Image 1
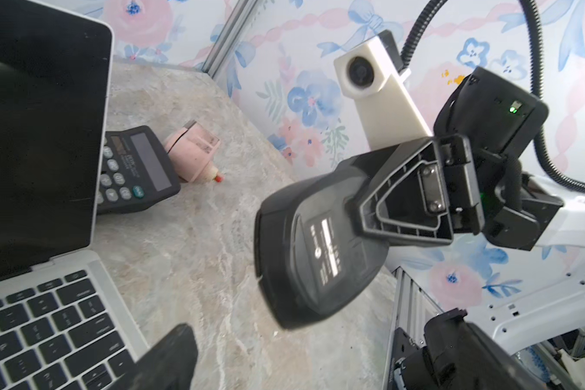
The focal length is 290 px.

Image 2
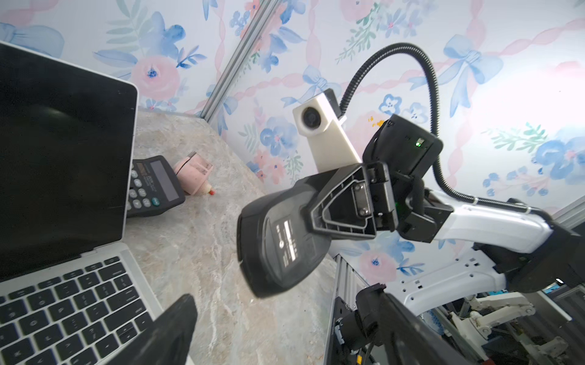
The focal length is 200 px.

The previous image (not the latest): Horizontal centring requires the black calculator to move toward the right.
